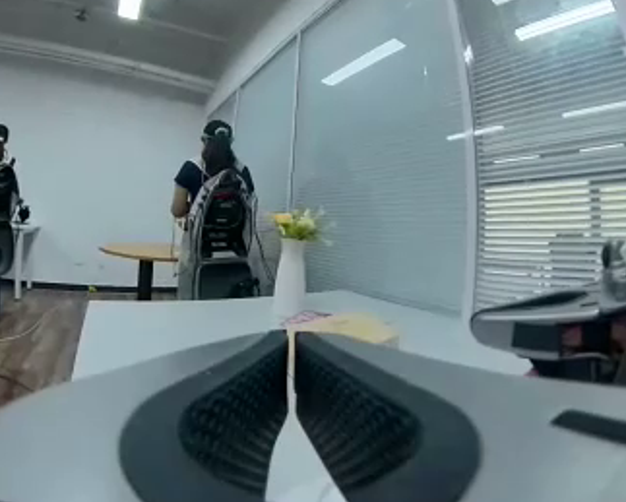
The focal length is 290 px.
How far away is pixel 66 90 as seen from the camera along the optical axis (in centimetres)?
263.4

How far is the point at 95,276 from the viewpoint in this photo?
316.2 cm

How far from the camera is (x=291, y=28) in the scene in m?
1.825

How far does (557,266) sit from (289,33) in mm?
2200

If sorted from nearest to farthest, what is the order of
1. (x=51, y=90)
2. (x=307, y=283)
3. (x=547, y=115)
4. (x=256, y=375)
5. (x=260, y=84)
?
(x=256, y=375) → (x=547, y=115) → (x=307, y=283) → (x=260, y=84) → (x=51, y=90)

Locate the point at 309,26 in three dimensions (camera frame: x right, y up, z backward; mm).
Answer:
(-4, 1532, -1637)

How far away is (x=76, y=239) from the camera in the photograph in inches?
117.48

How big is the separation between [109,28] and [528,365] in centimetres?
480.9

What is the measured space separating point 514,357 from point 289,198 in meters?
1.452

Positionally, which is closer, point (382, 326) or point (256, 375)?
point (256, 375)

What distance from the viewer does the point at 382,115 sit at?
119.0 cm

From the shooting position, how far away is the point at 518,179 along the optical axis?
784 mm

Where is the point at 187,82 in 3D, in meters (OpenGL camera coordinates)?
(-1.626, 2.129, -3.138)

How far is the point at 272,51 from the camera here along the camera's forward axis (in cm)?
202.2

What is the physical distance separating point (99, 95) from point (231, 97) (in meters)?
1.943

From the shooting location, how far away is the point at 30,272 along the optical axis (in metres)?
2.675

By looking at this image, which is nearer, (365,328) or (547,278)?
(365,328)

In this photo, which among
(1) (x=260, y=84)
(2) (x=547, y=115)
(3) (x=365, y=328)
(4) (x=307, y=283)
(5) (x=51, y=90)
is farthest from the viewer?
(5) (x=51, y=90)

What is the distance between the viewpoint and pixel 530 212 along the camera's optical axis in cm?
76.8

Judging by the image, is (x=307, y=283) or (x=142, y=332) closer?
(x=142, y=332)

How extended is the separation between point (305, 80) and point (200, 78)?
2327 millimetres

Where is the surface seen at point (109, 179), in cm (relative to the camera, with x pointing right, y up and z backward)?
(-258.4, 82.1, -314.1)

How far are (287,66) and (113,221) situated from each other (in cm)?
291.0
